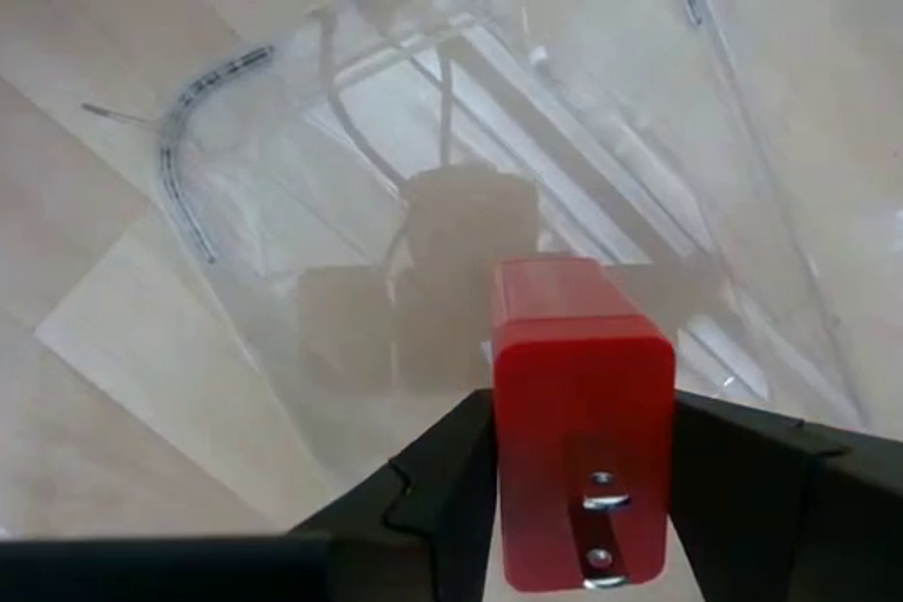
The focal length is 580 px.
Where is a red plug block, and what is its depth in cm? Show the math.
Pixel: (583, 355)
Edge pixels: (496, 424), (670, 424)
Apparent size = 670 − 496 = 174 px
True size ≈ 2.8 cm
Depth = focal length × true size ÷ apparent size = 580 × 2.8 ÷ 174 = 9.3 cm
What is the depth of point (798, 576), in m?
0.061
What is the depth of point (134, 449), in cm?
15.6
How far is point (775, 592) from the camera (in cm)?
6.5
